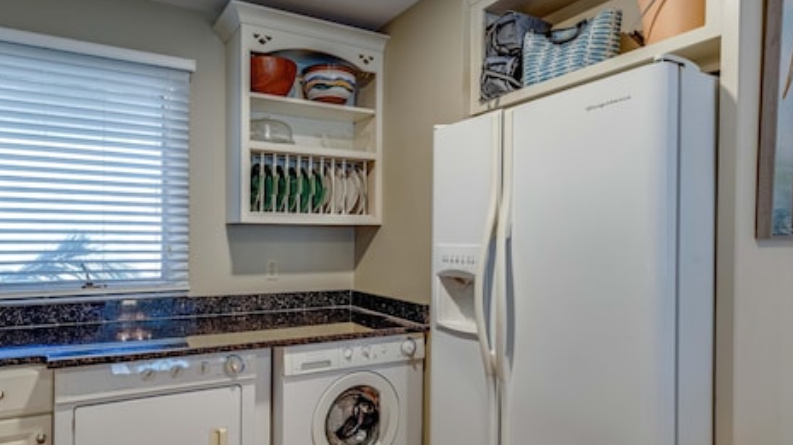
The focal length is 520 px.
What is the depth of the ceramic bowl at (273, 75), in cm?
258.0
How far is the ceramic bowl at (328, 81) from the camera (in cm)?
271.7
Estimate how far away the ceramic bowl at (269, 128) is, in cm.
272.7
